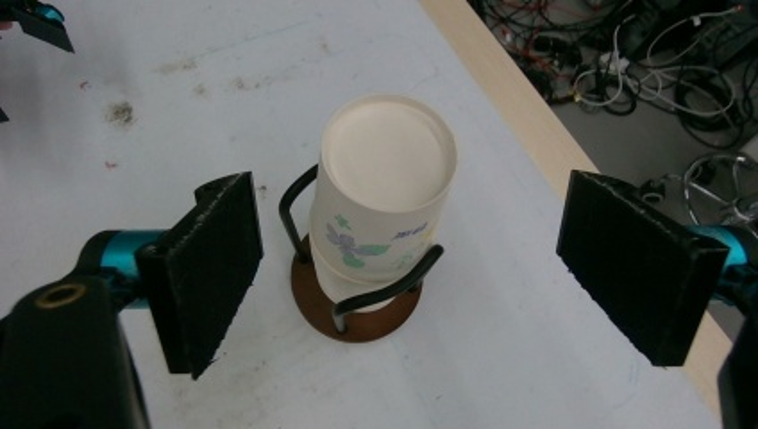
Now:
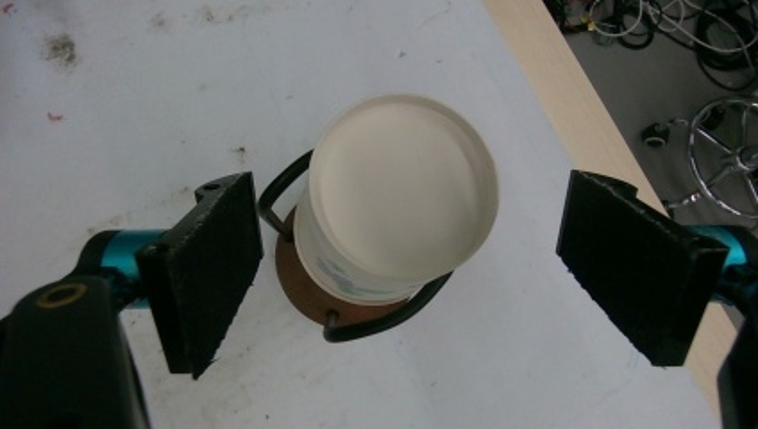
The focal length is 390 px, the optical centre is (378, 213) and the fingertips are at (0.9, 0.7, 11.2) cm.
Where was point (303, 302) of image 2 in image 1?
[315, 318]
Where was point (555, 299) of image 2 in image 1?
[550, 315]
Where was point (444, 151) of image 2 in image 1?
[421, 139]
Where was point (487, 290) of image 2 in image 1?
[484, 306]
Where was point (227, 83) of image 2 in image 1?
[253, 135]
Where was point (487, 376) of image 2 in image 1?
[490, 389]
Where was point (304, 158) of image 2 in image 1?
[312, 170]
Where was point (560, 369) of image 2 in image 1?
[561, 383]
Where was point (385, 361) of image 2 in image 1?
[391, 375]
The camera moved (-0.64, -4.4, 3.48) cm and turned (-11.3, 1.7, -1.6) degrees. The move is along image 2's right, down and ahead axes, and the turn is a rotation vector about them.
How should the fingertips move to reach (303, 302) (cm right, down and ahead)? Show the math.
Same point in image 1: (315, 318)
Lens distortion: small
Without the rotation = (315, 318) rotated by (11.3, -1.7, 1.6) degrees = (303, 237)
Parallax in y = 237 - 302 = -65 px
Pixels from centre = 237 - 213 = 24 px
Depth = (focal length * move down - pixels from centre * move ahead) / parallax = (390 * (-4.4) - 24 * 3.48) / (-65) = (-1716 - 83.52) / (-65) = -1799.52 / (-65) = 27.7 cm
Right of the camera = (x - centre x) * depth / focal length = (303 - 378) * 27.7 / 390 = -5.3 cm
Down from the camera = (y - centre y) * depth / focal length = (302 - 213) * 27.7 / 390 = 6.3 cm
Offset = (right, down, depth) - fingertips = (-5.3, 6.3, 27.7) - (0.9, 0.7, 11.2) = (-6.2, 5.6, 16.5) cm
Would closing now pinch that exact spot? no
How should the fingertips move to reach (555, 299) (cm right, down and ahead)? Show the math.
Same point in image 1: (550, 315)
Lens distortion: small
Without the rotation = (550, 315) rotated by (11.3, -1.7, 1.6) degrees = (529, 239)
Parallax in y = 239 - 299 = -60 px
Pixels from centre = 239 - 213 = 26 px
Depth = (focal length * move down - pixels from centre * move ahead) / parallax = (390 * (-4.4) - 26 * 3.48) / (-60) = (-1716 - 90.48) / (-60) = -1806.48 / (-60) = 30.1 cm
Right of the camera = (x - centre x) * depth / focal length = (555 - 378) * 30.1 / 390 = 13.7 cm
Down from the camera = (y - centre y) * depth / focal length = (299 - 213) * 30.1 / 390 = 6.6 cm
Offset = (right, down, depth) - fingertips = (13.7, 6.6, 30.1) - (0.9, 0.7, 11.2) = (12.8, 5.9, 18.9) cm
Would closing now pinch that exact spot? no
